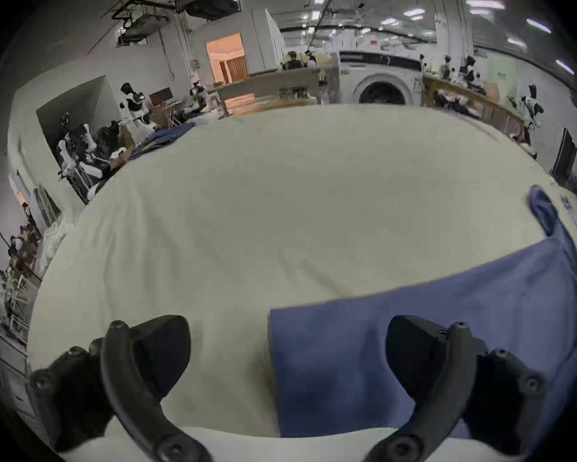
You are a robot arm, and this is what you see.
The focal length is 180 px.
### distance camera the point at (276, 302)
The point at (276, 302) sits about 13.6 centimetres away.

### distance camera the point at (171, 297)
The point at (171, 297) sits about 14.6 centimetres away.

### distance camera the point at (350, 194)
The point at (350, 194) sits about 21.1 centimetres away.

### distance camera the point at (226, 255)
The point at (226, 255) sits about 17.3 centimetres away.

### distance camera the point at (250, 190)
The point at (250, 190) sits about 24.3 centimetres away.

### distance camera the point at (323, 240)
The point at (323, 240) sits about 17.1 centimetres away.

